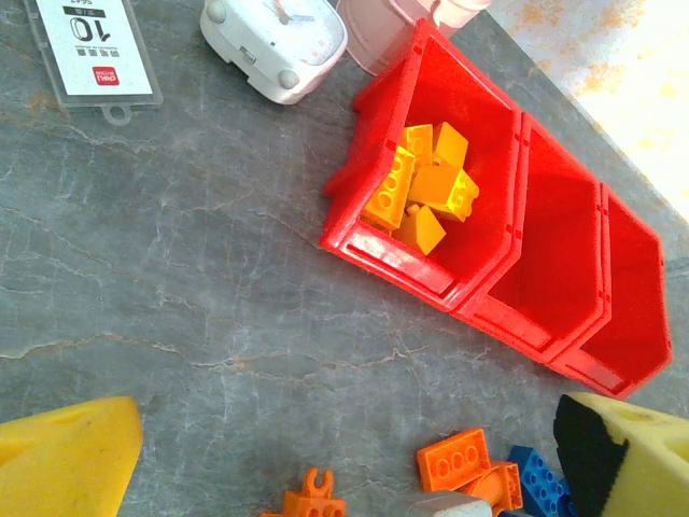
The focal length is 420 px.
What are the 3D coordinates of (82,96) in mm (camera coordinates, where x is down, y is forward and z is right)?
(-91, 233, -143)

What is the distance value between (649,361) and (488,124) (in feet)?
0.911

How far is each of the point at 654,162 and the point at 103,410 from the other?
2.730 ft

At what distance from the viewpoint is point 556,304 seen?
37.7 centimetres

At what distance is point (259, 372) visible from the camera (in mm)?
261

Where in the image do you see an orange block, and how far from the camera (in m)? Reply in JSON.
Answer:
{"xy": [454, 461], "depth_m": 0.319}

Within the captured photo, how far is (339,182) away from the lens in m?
0.297

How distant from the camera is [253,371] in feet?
0.849

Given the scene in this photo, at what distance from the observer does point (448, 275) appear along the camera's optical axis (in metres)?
0.307

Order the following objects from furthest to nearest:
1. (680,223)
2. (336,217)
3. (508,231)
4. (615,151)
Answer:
(680,223), (615,151), (508,231), (336,217)

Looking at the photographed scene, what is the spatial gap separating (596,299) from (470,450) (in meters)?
0.162

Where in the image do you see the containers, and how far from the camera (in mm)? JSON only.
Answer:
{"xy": [401, 259], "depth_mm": 294}

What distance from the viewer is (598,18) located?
1.730 feet

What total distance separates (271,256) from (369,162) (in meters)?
0.089

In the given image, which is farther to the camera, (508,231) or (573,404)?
(508,231)

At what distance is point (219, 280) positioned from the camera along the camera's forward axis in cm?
26.1

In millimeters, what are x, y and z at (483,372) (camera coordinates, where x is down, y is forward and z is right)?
(98, 369, 127)

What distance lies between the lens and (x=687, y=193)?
2.319ft

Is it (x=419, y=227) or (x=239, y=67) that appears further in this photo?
(x=419, y=227)
